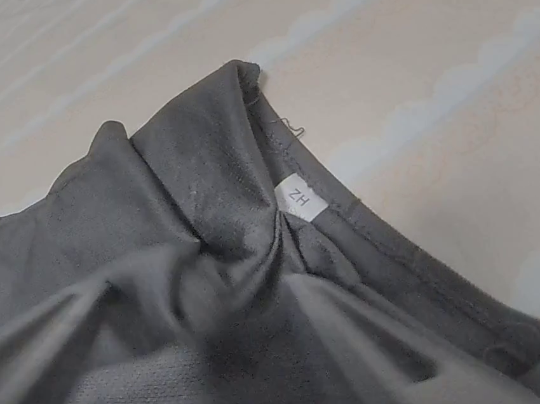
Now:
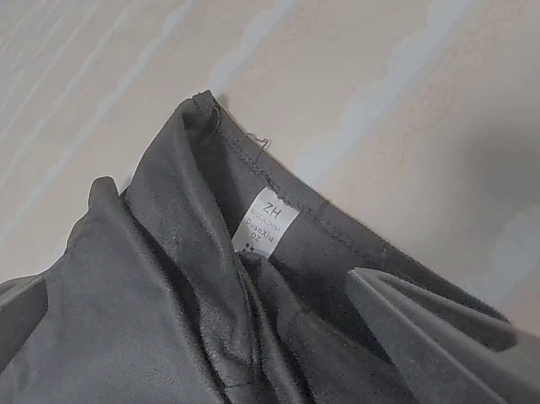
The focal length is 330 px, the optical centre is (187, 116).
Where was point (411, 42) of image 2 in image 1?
[460, 72]
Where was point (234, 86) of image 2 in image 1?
[273, 72]
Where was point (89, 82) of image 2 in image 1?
[104, 38]
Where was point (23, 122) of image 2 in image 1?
[15, 64]
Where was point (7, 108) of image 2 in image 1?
[0, 48]
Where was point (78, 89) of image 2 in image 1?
[89, 43]
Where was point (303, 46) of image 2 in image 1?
[354, 51]
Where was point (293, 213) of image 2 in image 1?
[322, 204]
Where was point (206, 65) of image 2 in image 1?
[245, 46]
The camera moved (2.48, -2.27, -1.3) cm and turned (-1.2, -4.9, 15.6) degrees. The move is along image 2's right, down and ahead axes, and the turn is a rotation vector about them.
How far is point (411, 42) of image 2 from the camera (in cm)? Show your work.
In image 1: (460, 72)
Lens distortion: too large to triangulate
Estimated depth ≈ 11.9 cm
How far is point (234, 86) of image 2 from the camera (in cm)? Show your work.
In image 1: (273, 72)
Lens distortion: small
Corrected for the turn = (273, 72) rotated by (1.2, 4.9, -15.6) degrees = (287, 38)
Parallax in x = 287 - 234 = 53 px
Pixels from centre = 287 - 187 = 100 px
Depth = (focal length × move right - pixels from centre × move ahead) / parallax = (330 × 2.48 - 100 × (-1.3)) / 53 = (818.4 - (-130)) / 53 = 948.4 / 53 = 17.9 cm
